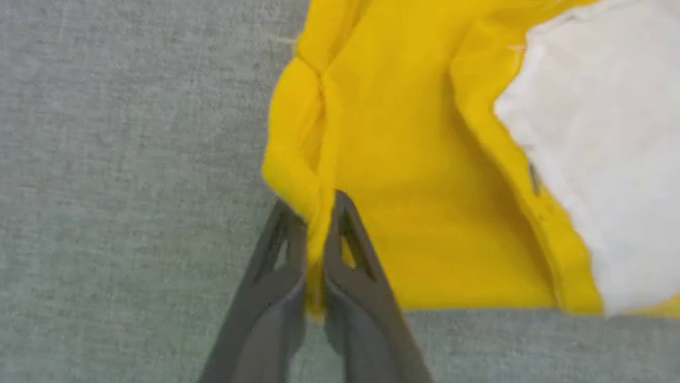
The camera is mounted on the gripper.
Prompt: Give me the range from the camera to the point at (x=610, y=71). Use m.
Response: about 0.125 m

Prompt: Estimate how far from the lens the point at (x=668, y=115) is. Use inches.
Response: about 4.9 in

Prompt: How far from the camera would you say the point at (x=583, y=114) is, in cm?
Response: about 12.2 cm

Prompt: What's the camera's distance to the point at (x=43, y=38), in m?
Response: about 0.128 m

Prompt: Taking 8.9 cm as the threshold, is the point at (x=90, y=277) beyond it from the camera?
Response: yep

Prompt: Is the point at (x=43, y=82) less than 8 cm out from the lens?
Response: nope

